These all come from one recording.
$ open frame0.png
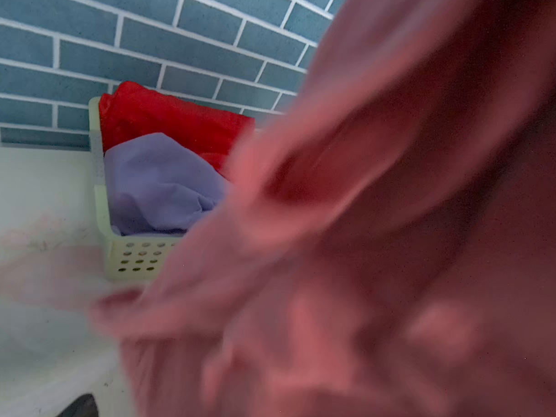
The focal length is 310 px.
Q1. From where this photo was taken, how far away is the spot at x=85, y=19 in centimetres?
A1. 32.5

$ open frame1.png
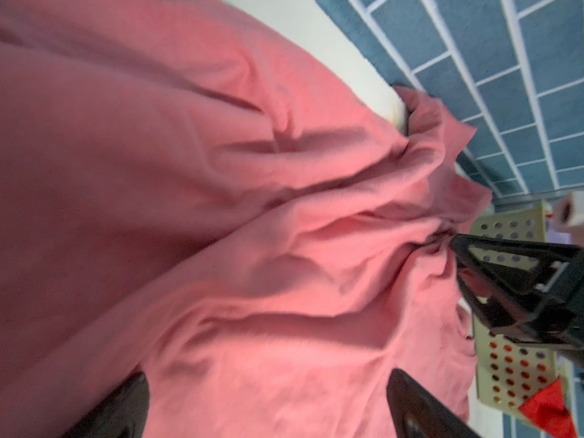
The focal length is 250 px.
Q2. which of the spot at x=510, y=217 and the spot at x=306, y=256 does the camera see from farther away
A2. spot at x=510, y=217

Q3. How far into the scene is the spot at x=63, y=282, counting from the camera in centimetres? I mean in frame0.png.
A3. 29.4

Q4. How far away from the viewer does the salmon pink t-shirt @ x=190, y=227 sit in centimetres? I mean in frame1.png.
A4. 11.1

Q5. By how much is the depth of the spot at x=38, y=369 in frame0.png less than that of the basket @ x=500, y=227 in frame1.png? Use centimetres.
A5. 14.8

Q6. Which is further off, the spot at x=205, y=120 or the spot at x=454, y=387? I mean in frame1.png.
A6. spot at x=454, y=387

